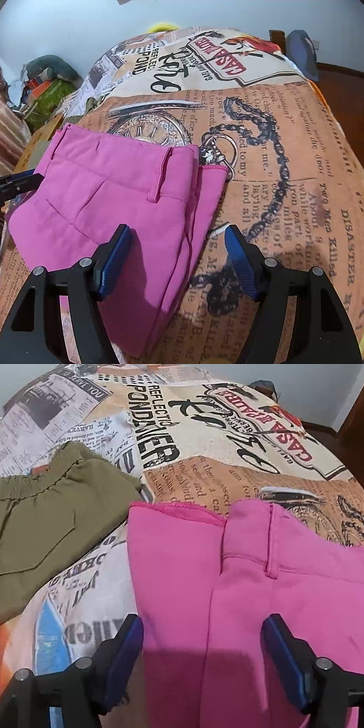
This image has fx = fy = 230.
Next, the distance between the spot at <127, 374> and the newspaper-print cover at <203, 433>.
12.3in
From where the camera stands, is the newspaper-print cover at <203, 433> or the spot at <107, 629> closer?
the spot at <107, 629>
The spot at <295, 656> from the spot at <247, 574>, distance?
2.3in
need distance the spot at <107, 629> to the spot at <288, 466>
12.5in
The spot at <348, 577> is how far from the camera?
5.8in
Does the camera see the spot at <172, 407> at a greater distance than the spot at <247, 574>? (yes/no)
yes
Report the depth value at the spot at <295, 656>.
2.8in
